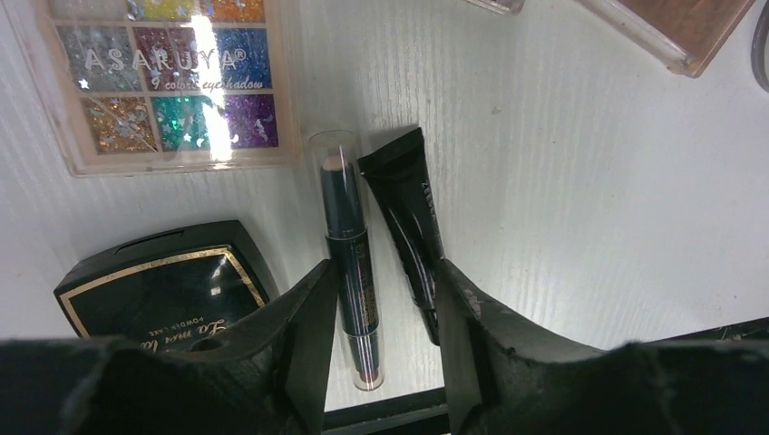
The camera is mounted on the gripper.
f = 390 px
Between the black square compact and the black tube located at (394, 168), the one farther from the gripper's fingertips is the black square compact.
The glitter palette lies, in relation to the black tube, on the left side of it in the image.
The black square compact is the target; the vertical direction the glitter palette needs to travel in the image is down.
